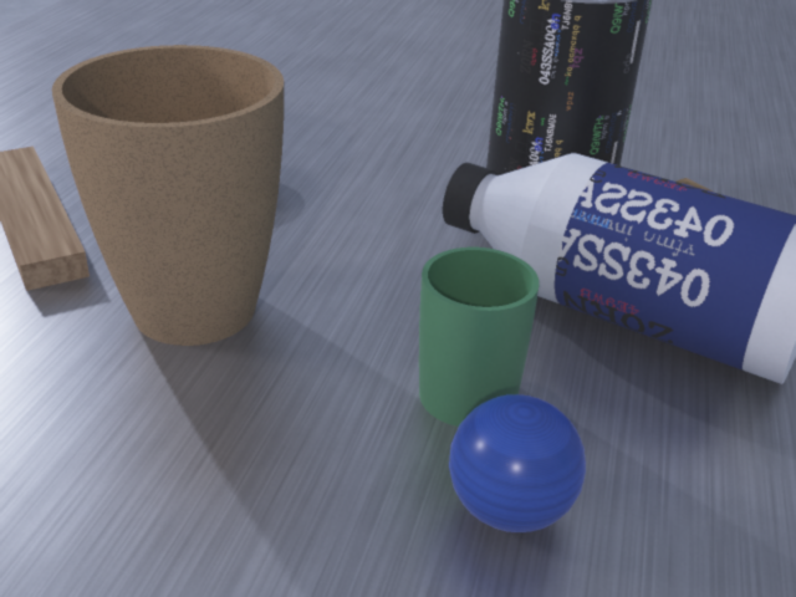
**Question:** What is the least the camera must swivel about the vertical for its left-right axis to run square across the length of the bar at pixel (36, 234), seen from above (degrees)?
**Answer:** about 30°

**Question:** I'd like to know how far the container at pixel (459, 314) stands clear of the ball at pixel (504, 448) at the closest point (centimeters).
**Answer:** about 2 centimetres

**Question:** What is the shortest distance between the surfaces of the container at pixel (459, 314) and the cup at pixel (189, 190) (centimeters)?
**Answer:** about 7 centimetres

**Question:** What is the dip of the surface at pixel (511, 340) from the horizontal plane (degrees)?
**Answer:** about 89°

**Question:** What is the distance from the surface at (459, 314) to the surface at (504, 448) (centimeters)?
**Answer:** about 5 centimetres

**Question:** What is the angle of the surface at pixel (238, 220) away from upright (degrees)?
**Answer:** about 7°

